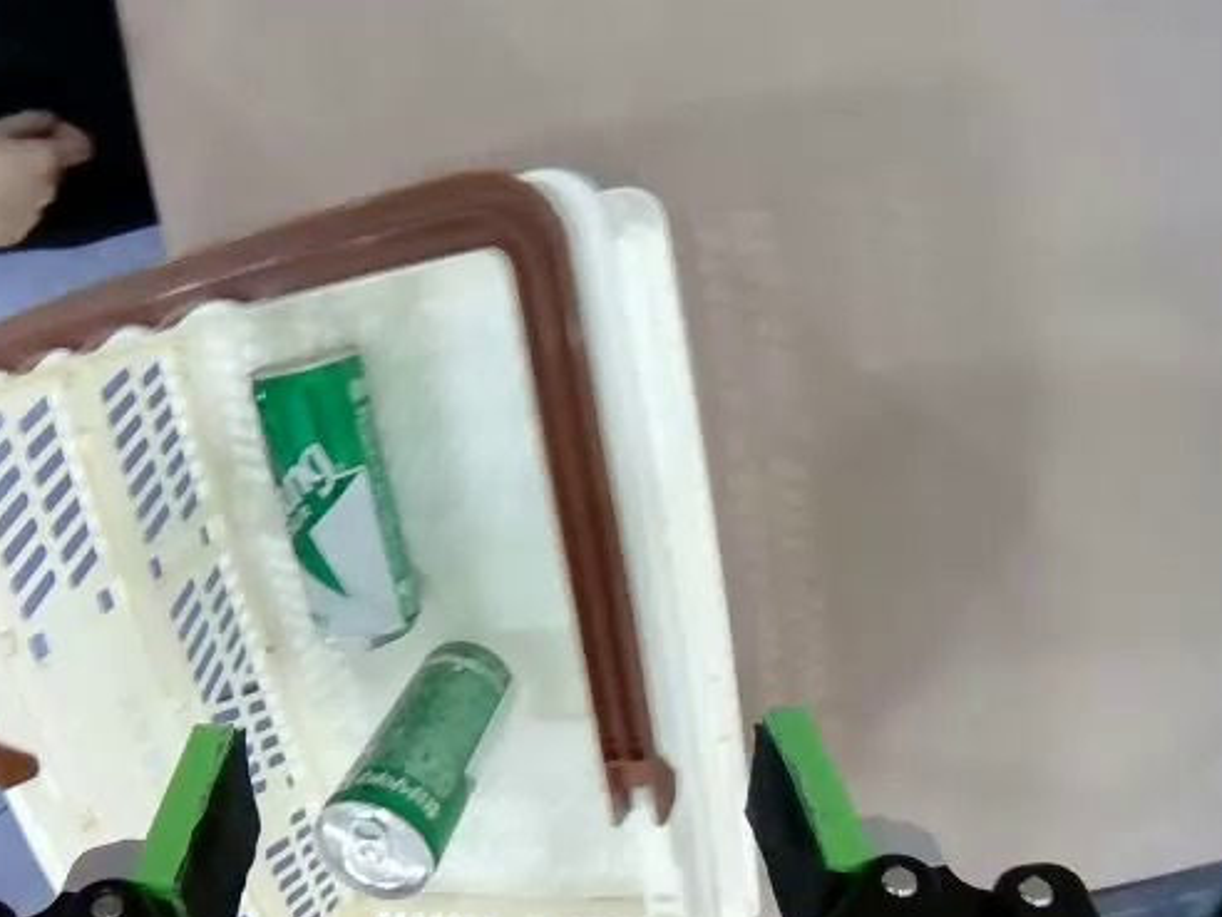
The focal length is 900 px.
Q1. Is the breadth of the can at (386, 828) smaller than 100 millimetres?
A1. Yes.

